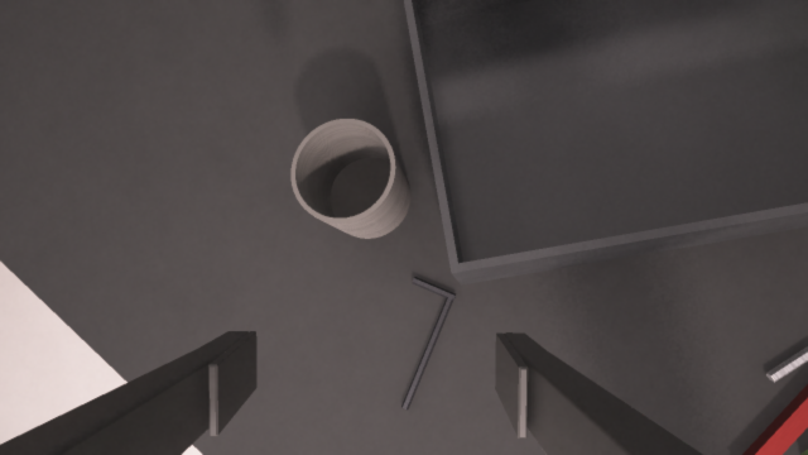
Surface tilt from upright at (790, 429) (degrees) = 89
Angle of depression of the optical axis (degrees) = 76
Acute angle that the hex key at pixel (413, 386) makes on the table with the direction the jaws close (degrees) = 67
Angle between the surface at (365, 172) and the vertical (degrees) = 90
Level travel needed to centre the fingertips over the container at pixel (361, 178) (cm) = 11.0
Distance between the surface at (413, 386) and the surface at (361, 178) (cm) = 14.8
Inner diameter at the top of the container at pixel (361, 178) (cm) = 5.9
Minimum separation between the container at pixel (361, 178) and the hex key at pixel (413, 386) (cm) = 3.7
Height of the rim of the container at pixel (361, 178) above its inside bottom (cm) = 6.3
